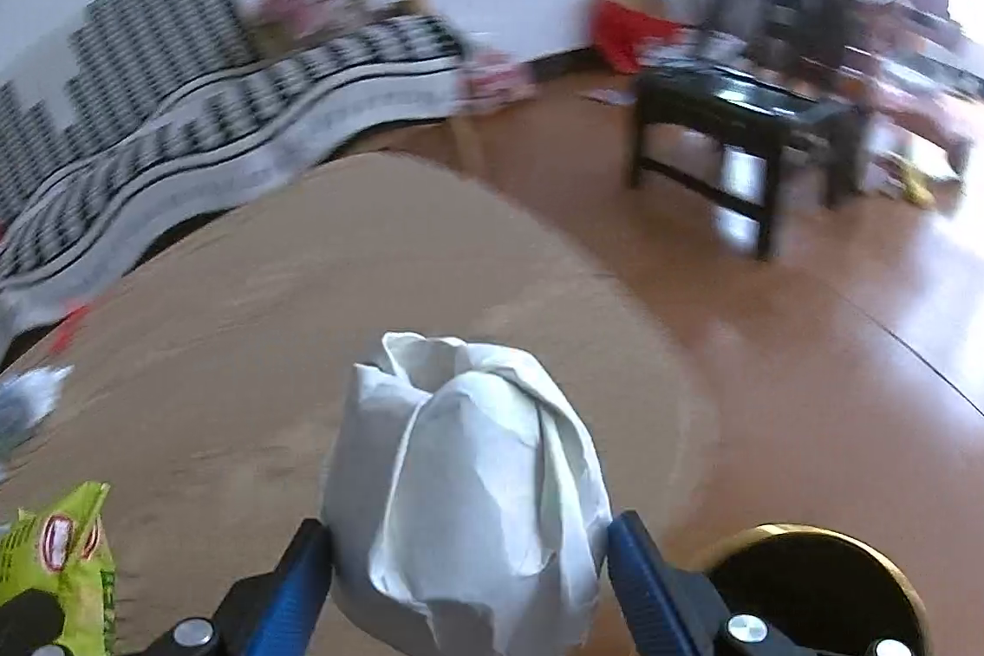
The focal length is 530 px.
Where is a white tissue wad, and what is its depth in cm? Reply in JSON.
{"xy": [465, 497], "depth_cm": 9.3}
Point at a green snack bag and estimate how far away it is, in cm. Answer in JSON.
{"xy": [56, 552], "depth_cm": 12.4}
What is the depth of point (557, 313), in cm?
28.6
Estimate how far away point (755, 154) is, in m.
0.801
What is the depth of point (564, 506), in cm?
9.6
